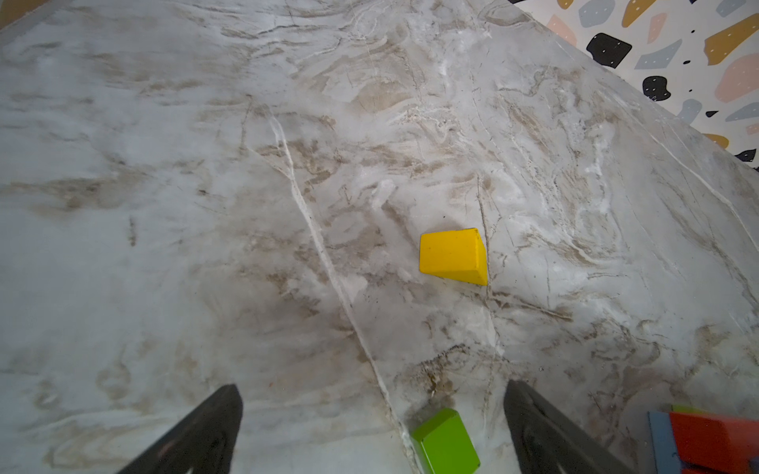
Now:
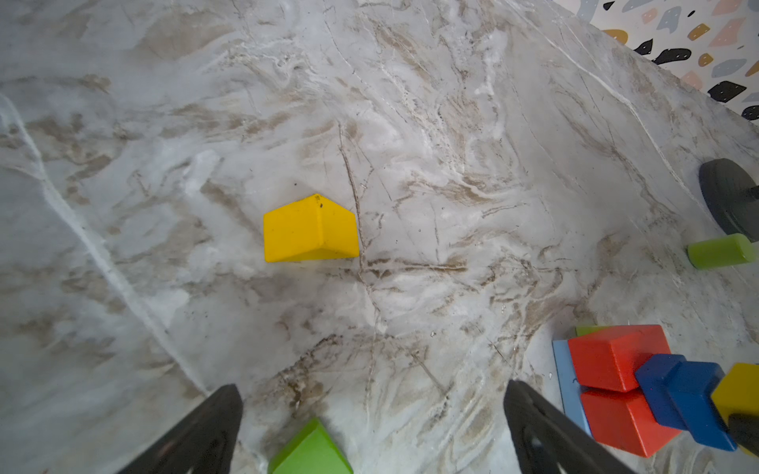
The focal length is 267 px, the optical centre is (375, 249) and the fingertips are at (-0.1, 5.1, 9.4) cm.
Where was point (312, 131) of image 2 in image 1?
[458, 178]
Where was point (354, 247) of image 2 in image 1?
[485, 277]
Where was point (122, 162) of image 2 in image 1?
[336, 177]
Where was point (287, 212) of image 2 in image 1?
[444, 237]
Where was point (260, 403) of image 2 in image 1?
[407, 383]
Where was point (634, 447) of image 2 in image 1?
out of view
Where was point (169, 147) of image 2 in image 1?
[365, 172]
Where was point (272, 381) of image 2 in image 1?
[416, 367]
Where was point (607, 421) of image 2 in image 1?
out of view
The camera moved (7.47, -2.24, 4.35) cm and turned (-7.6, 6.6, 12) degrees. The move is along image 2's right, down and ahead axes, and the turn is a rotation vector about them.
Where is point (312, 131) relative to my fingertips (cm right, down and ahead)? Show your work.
Same point in image 1: (458, 178)
Lens distortion: small
Corrected for the turn = (458, 178) rotated by (7.6, -6.6, -12) degrees = (408, 128)
Disparity in x = 408 - 312 = 96 px
Pixels from centre = 408 - 375 = 33 px
Depth = (focal length * move right - pixels from centre * move ahead) / disparity = (267 * 7.47 - 33 * 4.35) / 96 = (1994.49 - 143.55) / 96 = 1850.94 / 96 = 19.3 cm
Right of the camera: about -4.5 cm
Down from the camera: about -8.0 cm
Offset = (right, down, depth) - fingertips = (-4.5, -8.0, 19.3) - (-0.1, 5.1, 9.4) = (-4.4, -13.1, 9.9) cm
If I closed now, would that point be between the fingertips? no
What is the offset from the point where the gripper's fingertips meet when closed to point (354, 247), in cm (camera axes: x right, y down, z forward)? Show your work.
Same point in image 1: (485, 277)
Lens distortion: small
Corrected for the turn = (485, 277) rotated by (7.6, -6.6, -12) degrees = (450, 222)
Disparity in x = 450 - 354 = 96 px
Pixels from centre = 450 - 375 = 75 px
Depth = (focal length * move right - pixels from centre * move ahead) / disparity = (267 * 7.47 - 75 * 4.35) / 96 = (1994.49 - 326.25) / 96 = 1668.24 / 96 = 17.4 cm
Right of the camera = (x - centre x) * depth / focal length = (354 - 375) * 17.4 / 267 = -1.4 cm
Down from the camera = (y - centre y) * depth / focal length = (247 - 249) * 17.4 / 267 = -0.1 cm
Offset = (right, down, depth) - fingertips = (-1.4, -0.1, 17.4) - (-0.1, 5.1, 9.4) = (-1.3, -5.2, 8.0) cm
If I closed now, would that point be between the fingertips? no
